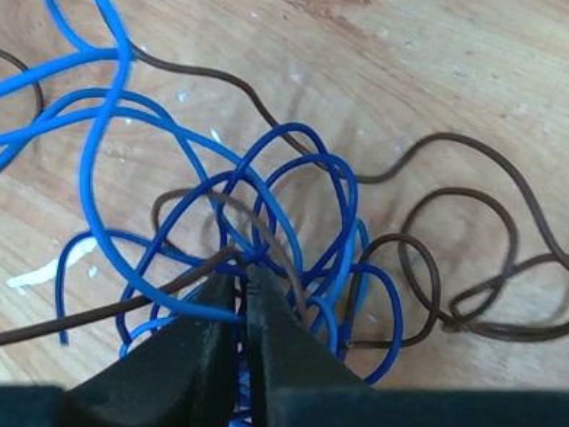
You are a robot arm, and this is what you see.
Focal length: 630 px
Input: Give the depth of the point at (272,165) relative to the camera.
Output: 15.8 centimetres
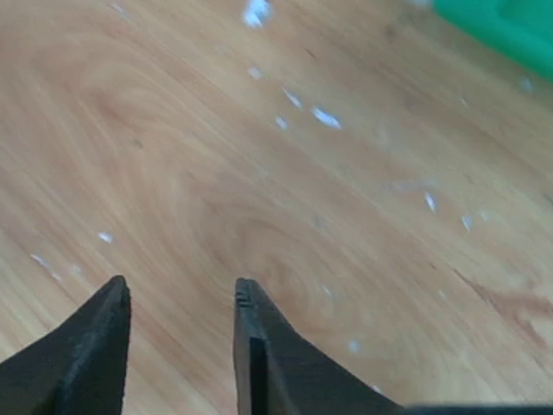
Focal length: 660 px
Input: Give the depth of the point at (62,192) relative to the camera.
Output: 21.4 centimetres
